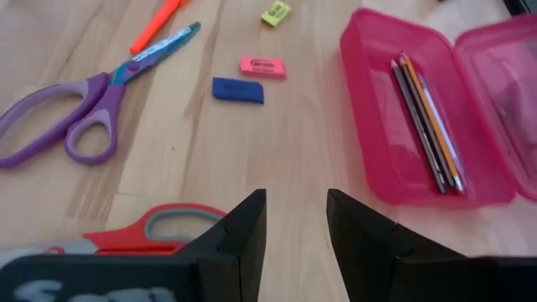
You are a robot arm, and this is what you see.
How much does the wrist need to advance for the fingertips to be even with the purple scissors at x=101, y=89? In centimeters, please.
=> 13.0 cm
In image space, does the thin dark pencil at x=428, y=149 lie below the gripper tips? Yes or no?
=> no
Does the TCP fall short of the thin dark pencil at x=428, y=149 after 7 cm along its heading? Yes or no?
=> yes
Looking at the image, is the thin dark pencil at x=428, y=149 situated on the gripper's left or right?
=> right
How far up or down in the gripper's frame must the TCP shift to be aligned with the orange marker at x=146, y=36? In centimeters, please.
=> up by 6.9 cm
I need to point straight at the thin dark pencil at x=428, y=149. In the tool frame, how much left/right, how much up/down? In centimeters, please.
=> right by 15.1 cm, down by 3.9 cm
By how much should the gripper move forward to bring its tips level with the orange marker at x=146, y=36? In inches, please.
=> 7.4 in
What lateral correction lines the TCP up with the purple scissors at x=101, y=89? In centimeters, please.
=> left by 14.9 cm
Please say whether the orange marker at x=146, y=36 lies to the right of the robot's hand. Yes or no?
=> no
